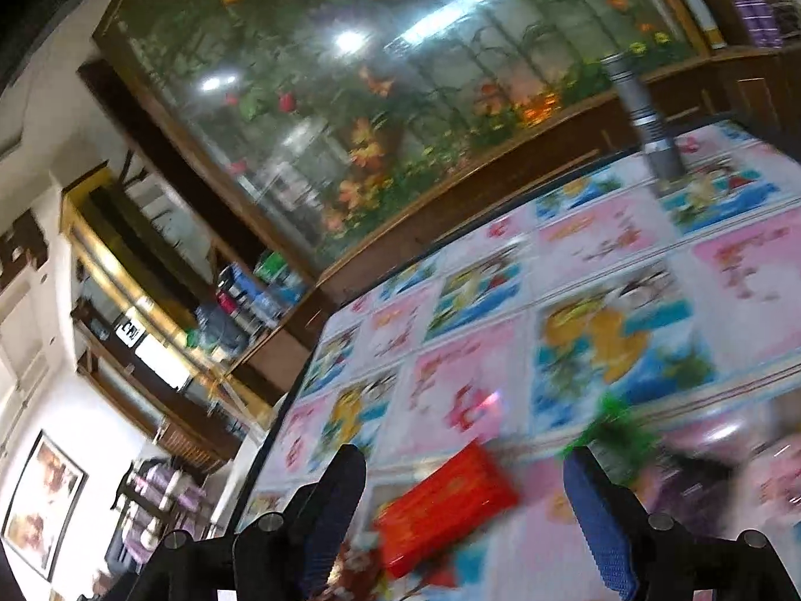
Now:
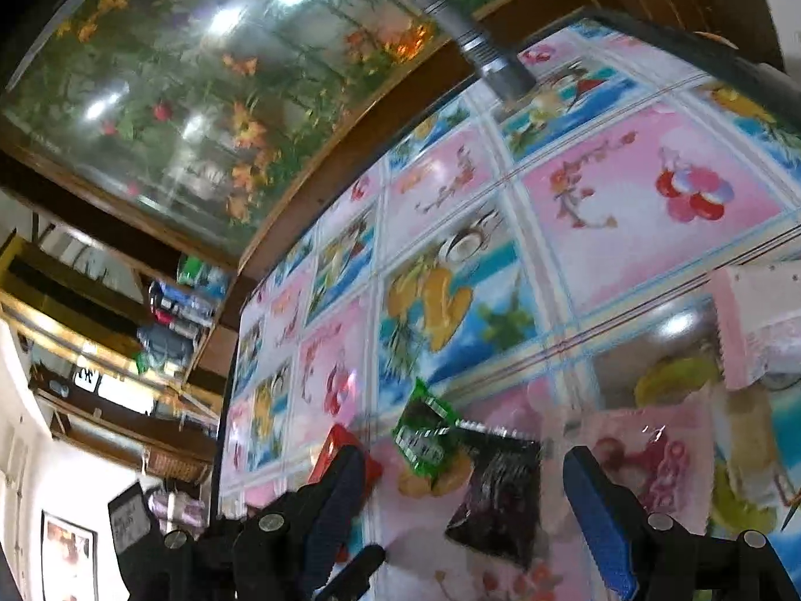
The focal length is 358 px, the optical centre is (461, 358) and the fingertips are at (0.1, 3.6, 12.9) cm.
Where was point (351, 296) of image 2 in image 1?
[491, 321]
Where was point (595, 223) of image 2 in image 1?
[759, 295]
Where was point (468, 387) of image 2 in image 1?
[655, 416]
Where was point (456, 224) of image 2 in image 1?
[625, 275]
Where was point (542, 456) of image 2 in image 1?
[732, 476]
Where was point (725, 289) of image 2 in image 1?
out of view
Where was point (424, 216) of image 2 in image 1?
[585, 264]
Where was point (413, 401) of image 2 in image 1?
[598, 424]
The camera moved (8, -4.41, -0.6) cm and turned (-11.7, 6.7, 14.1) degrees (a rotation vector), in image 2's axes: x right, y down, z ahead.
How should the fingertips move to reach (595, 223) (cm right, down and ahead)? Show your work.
In image 1: (759, 295)
Lens distortion: too large to triangulate
Estimated depth ≈ 17.7 cm
Right of the camera ≈ 7.4 cm
Down from the camera ≈ -7.5 cm
Offset = (right, down, depth) − fingertips = (7.4, -7.5, 17.7) − (0.1, 3.6, 12.9) = (7.3, -11.1, 4.8) cm
Is that point where the fingertips would close? no
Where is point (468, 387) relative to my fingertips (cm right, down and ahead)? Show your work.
In image 1: (655, 416)
Lens distortion: too large to triangulate
Estimated depth ≈ 19.5 cm
Right of the camera = (x − centre x) × depth ÷ focal length = (468 − 461) × 19.5 ÷ 358 = 0.4 cm
Down from the camera = (y − centre y) × depth ÷ focal length = (387 − 358) × 19.5 ÷ 358 = 1.6 cm
Offset = (right, down, depth) − fingertips = (0.4, 1.6, 19.5) − (0.1, 3.6, 12.9) = (0.3, -2.0, 6.6) cm
Is that point where the fingertips would close? no
